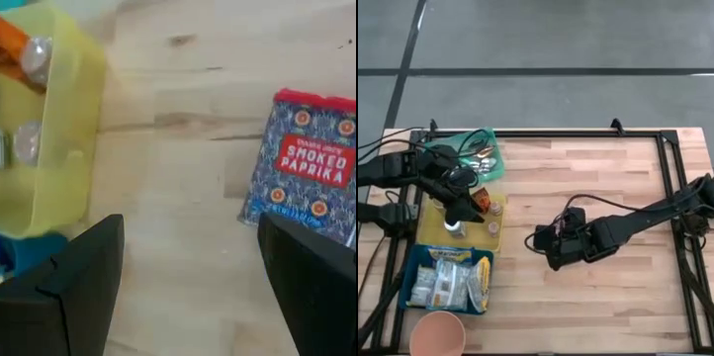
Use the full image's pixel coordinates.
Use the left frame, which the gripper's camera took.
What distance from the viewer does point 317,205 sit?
173 mm

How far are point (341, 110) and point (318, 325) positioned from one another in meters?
0.13

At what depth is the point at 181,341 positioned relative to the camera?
25.3 cm

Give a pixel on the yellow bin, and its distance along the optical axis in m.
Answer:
[65,178], 0.268 m

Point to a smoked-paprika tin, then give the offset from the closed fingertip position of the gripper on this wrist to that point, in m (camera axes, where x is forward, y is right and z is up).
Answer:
[323,168], offset (0.064, 0.070, 0.022)

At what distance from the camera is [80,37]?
264mm

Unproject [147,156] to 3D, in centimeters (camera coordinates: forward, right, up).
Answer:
(27.5, -2.6, 1.8)

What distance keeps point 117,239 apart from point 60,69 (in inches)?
7.97

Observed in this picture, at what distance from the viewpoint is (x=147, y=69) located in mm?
279

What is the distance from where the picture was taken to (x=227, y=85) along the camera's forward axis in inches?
9.69

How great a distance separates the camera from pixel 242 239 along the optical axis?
236 millimetres

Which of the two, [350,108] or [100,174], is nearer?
[350,108]

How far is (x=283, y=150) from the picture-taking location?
183 mm

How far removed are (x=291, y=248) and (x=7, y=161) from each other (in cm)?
34.5

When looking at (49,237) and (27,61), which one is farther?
(49,237)

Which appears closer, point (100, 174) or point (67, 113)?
point (67, 113)

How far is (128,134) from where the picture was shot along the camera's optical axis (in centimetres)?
28.5

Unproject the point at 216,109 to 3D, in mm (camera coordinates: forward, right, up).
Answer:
(249, 30, 53)

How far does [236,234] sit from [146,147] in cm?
10.4
